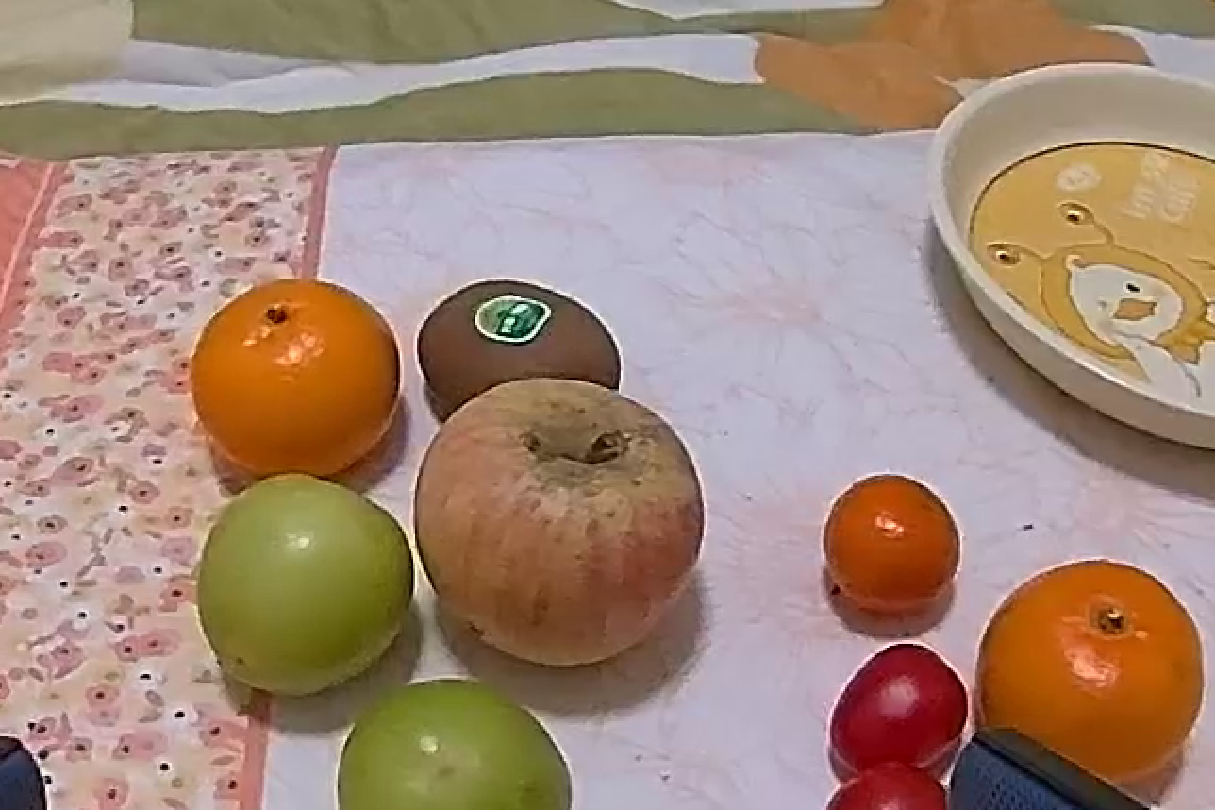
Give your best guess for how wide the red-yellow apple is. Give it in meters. 0.069 m.
